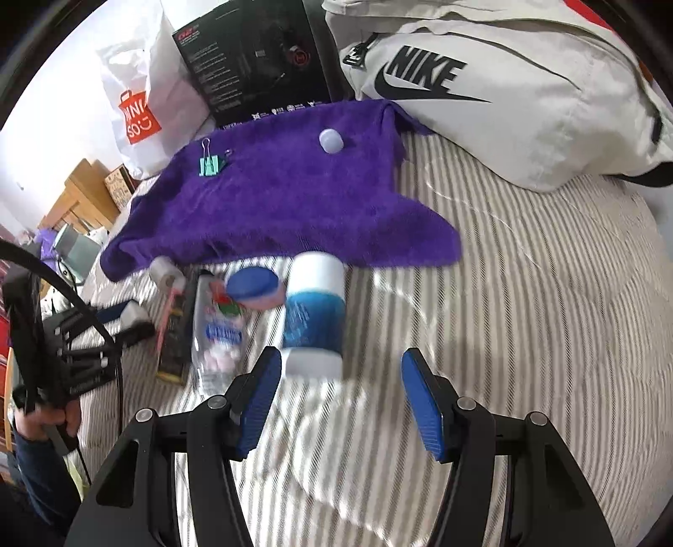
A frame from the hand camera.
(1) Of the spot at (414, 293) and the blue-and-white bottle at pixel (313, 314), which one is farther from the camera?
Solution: The spot at (414, 293) is the more distant one.
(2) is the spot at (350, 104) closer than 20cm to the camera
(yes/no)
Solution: no
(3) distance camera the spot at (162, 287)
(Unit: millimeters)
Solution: 198mm.
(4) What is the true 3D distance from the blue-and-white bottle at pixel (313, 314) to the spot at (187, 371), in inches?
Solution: Close to 4.9in.
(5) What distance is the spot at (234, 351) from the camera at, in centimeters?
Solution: 15.5cm, roughly.
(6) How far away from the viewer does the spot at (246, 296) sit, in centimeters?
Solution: It's roughly 15.8cm from the lens.
